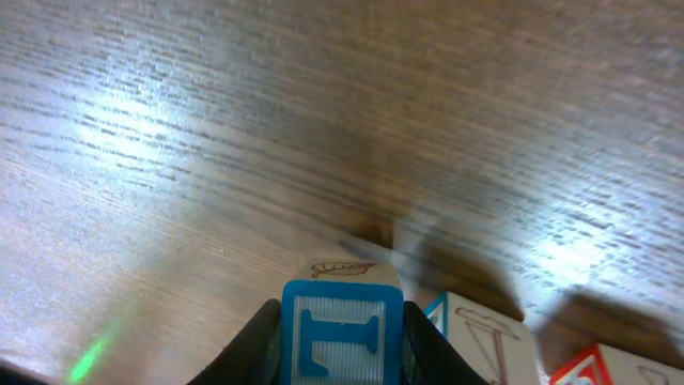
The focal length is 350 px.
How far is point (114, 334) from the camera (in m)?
0.21
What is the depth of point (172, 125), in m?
0.11
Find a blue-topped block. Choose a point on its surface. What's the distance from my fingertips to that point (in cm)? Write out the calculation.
Where the fingertips would meet: at (338, 318), depth ≈ 9.5 cm
Blue-topped block: at (343, 309), depth ≈ 8.3 cm
Ahead = object depth − fingertip depth = 8.3 − 9.5 = -1.2 cm
Right of the fingertips ≈ 0.1 cm
Down from the fingertips ≈ -0.7 cm
Distance = √(ahead² + right² + down²) = √((-1.2)² + 0.1² + (-0.7)²) = 1.4 cm
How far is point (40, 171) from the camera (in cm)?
13.6
